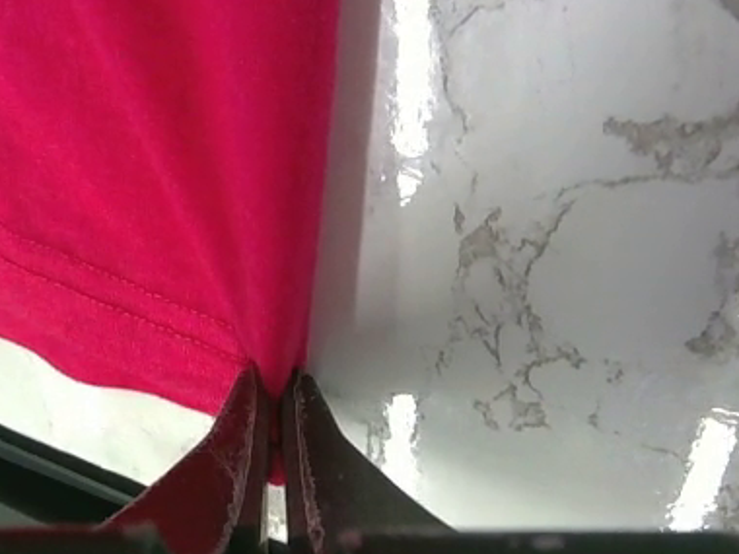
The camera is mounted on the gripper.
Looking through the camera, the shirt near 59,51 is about 0.13m away.
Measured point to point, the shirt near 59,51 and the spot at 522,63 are 0.08m apart.
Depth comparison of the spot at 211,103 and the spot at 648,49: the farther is the spot at 211,103.
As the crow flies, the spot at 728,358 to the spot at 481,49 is 0.06m.
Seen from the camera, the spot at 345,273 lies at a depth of 0.13m.
